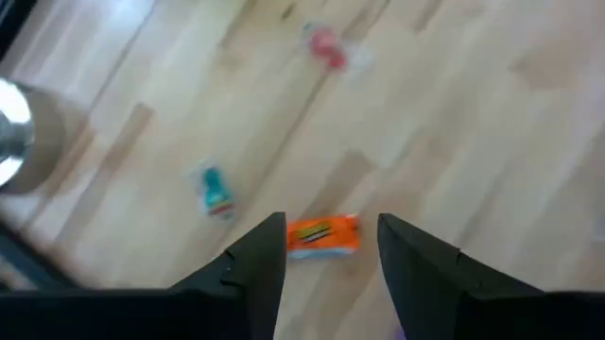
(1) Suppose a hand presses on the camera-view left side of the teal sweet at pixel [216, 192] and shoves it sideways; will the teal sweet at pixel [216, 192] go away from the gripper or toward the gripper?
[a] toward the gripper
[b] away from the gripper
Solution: [a] toward the gripper
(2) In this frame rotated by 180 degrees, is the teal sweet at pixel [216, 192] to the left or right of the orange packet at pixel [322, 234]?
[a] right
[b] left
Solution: [a] right
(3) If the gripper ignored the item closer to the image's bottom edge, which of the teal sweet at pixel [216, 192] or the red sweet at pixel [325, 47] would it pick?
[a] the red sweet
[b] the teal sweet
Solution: [a] the red sweet
